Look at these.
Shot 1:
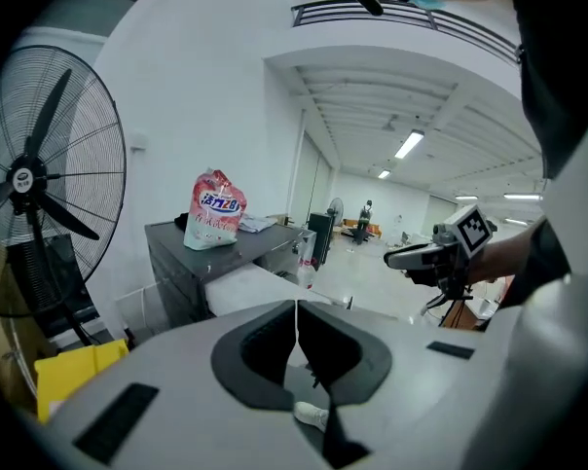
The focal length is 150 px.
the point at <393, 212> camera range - 496 cm
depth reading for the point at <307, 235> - 203 cm
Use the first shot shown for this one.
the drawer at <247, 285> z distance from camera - 35 cm
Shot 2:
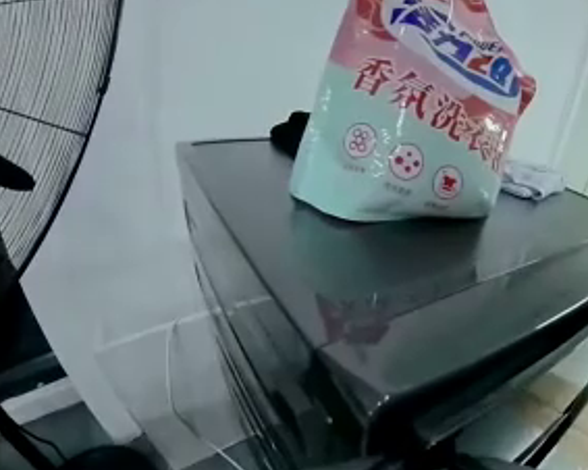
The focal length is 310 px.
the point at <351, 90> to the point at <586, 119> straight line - 286 cm
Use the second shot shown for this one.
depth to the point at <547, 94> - 126 cm
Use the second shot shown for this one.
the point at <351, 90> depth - 21 cm
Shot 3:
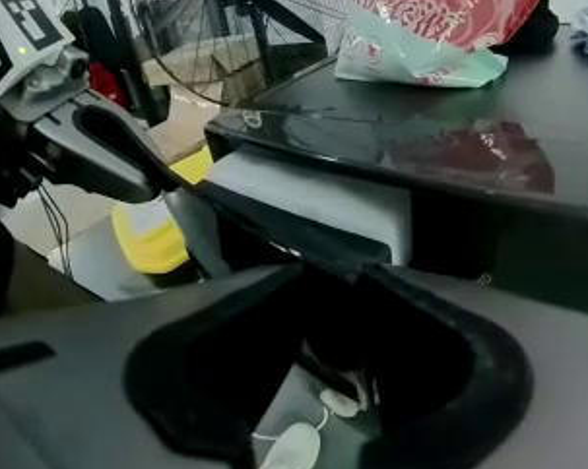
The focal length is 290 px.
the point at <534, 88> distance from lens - 16 cm
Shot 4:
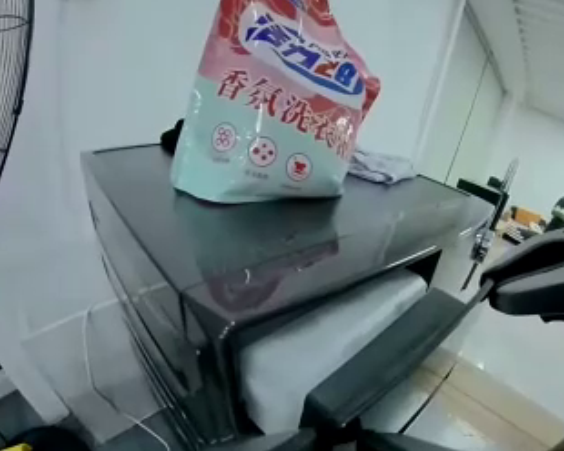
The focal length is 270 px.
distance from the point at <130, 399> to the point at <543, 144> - 614 cm
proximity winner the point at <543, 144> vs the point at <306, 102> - the point at <306, 102>
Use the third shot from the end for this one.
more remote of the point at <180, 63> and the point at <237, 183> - the point at <180, 63>
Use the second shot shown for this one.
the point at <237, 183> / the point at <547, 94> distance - 178 cm
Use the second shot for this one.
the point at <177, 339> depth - 67 cm
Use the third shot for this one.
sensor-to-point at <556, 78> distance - 16 cm
